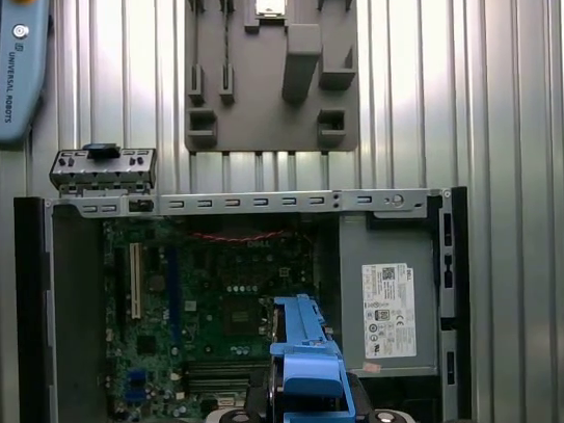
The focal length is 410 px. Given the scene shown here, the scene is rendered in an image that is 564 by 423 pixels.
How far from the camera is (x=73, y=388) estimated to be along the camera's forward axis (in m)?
0.356

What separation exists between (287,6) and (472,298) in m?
0.411

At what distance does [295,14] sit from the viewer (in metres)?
0.489

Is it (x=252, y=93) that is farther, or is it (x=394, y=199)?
(x=252, y=93)

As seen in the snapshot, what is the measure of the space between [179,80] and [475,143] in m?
0.366

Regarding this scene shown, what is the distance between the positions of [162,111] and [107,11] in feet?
0.456

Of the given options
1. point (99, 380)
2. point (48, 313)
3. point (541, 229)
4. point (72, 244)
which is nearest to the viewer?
point (48, 313)

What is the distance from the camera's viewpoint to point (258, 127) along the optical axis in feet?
1.610

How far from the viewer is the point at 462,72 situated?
507mm

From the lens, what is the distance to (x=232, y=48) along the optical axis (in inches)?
19.38

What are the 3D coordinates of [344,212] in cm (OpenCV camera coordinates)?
(5.0, 0.1, 33.2)

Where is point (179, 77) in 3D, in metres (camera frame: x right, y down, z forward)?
(-0.123, -0.160, 0.498)

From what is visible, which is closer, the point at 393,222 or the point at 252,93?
the point at 393,222

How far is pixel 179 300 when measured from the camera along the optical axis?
1.537 ft

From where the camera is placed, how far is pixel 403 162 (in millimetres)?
499

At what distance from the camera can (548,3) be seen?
1.691 ft

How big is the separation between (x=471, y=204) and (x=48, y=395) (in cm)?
47.9

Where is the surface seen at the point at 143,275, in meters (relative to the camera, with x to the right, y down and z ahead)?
(-0.158, 0.074, 0.466)

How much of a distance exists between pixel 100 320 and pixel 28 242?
6.54 inches

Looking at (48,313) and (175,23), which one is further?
(175,23)

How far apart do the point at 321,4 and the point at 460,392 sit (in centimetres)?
43.5

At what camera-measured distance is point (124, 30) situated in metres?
0.500

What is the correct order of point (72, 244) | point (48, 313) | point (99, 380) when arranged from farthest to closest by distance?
point (99, 380), point (72, 244), point (48, 313)
